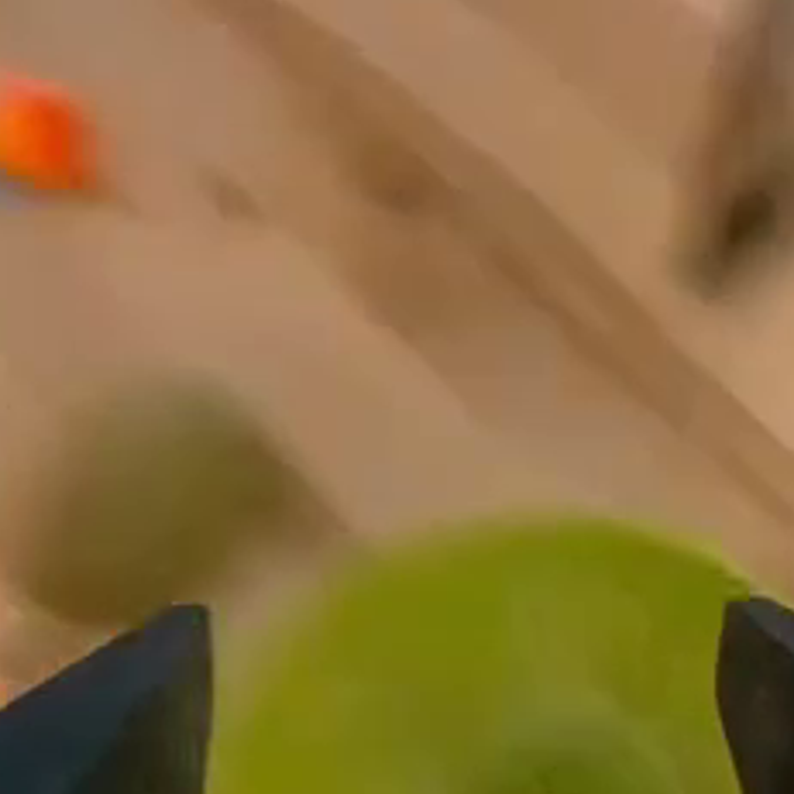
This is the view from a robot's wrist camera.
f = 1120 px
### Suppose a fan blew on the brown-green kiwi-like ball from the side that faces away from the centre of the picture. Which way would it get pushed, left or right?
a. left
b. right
b

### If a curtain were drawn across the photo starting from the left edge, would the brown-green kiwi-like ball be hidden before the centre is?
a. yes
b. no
a

